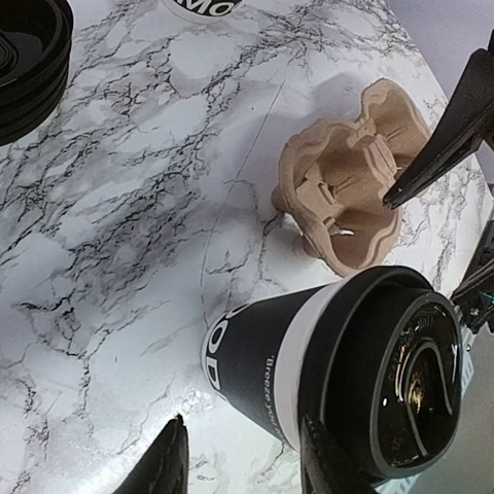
Q1. sideways offset the cup near (359, 354) vs gripper
1) 3 cm to the left
2) 3 cm to the right
A1. 2) 3 cm to the right

Q2. if the hand moves 2.7 cm straight ahead, does it still fall short of the cup near (359, 354)
1) Yes
2) No
A2. 2) No

